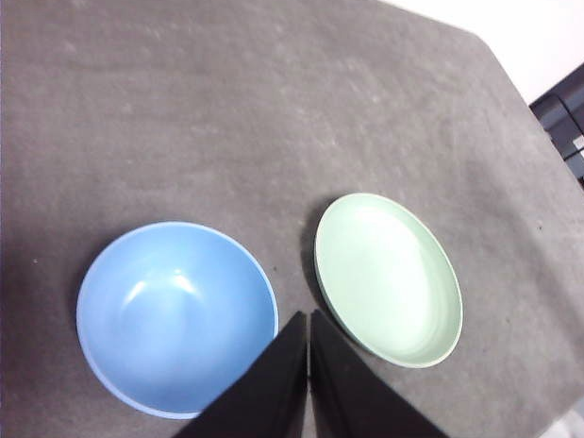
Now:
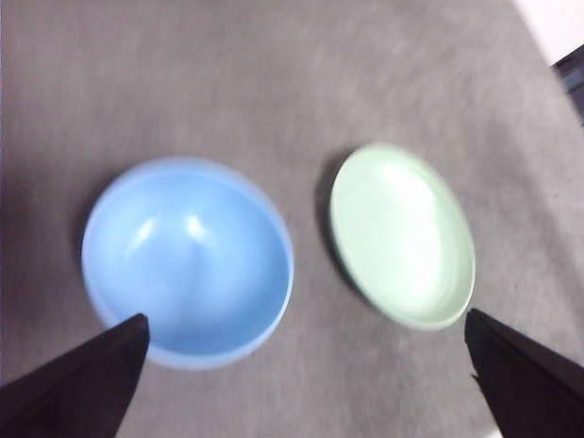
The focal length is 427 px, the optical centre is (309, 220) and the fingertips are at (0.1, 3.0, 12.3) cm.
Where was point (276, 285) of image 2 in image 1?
[262, 336]
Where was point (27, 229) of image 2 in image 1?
[27, 297]
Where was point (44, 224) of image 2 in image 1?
[43, 290]
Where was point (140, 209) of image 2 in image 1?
[131, 269]
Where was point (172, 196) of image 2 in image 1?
[162, 255]
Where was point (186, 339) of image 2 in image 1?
[176, 395]
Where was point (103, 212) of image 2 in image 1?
[95, 275]
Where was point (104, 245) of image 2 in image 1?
[97, 307]
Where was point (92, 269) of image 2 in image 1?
[86, 331]
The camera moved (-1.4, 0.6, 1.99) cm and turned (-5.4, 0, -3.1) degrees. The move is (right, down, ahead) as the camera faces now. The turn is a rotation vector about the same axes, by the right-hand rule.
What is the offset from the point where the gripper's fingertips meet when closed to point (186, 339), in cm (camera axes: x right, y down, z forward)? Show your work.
Same point in image 1: (176, 395)
Lens distortion: small, but the point shifts too little to triangulate reliably
Depth by eye ≈ 28.0 cm
Right of the camera = (x - centre x) * depth / focal length = (186 - 309) * 28.0 / 427 = -8.1 cm
Down from the camera = (y - centre y) * depth / focal length = (339 - 220) * 28.0 / 427 = 7.8 cm
Offset = (right, down, depth) - fingertips = (-8.1, 7.8, 28.0) - (0.1, 3.0, 12.3) = (-8.2, 4.8, 15.7) cm
Between the fingers? no
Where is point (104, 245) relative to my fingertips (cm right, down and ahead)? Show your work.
Same point in image 1: (97, 307)
Lens distortion: small
With the camera's turn undone = (97, 307) rotated by (5.4, 0, 3.1) degrees = (97, 254)
Shift in y = 254 - 245 = 9 px, too small to triangulate
Depth by eye ≈ 27.1 cm
Right of the camera = (x - centre x) * depth / focal length = (104 - 309) * 27.1 / 427 = -13.0 cm
Down from the camera = (y - centre y) * depth / focal length = (245 - 220) * 27.1 / 427 = 1.6 cm
Offset = (right, down, depth) - fingertips = (-13.0, 1.6, 27.1) - (0.1, 3.0, 12.3) = (-13.1, -1.4, 14.8) cm
Between the fingers? no
